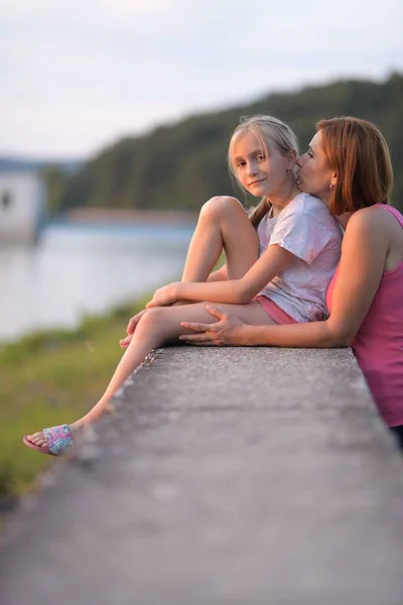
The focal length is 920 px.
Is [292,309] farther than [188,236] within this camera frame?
No

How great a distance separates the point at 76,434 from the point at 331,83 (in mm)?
52655

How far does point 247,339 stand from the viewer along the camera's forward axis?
3.05m

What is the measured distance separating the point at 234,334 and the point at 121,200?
71.2 m

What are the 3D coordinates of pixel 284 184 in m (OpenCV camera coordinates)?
(0.30, -0.43, 3.32)

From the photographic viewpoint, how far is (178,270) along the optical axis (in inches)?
1371

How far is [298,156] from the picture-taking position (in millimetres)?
3305

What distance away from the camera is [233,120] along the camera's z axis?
67.6 metres

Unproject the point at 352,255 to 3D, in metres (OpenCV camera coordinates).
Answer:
(0.45, -0.14, 2.75)

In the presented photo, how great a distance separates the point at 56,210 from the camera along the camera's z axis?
262ft

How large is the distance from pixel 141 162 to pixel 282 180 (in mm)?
71689

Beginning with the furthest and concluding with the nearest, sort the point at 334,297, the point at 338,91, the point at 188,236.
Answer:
the point at 188,236
the point at 338,91
the point at 334,297

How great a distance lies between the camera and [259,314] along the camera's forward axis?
10.5 feet

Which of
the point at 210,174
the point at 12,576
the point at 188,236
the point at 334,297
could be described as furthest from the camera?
the point at 188,236

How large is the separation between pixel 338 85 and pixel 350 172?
51655 mm

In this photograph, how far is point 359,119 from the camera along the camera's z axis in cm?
299

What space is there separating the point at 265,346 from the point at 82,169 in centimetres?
7754

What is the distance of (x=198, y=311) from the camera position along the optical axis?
318 centimetres

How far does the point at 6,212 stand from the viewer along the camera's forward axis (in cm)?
7288

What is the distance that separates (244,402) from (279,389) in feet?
0.53

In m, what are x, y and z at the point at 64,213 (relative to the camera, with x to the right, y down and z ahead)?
(-11.54, -7.54, 77.88)

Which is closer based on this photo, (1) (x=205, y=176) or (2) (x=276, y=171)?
(2) (x=276, y=171)

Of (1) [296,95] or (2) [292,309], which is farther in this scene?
(1) [296,95]
